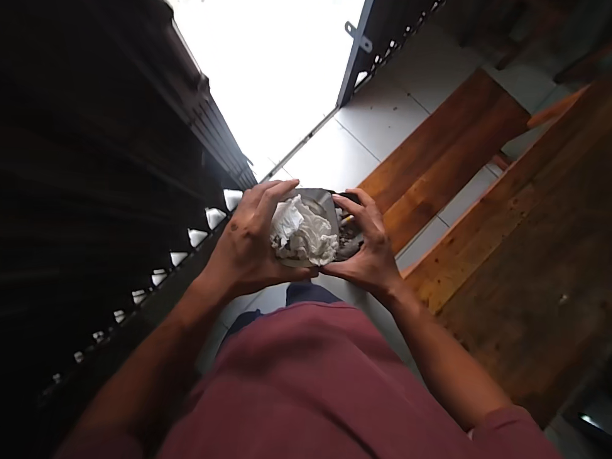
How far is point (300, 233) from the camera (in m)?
0.36
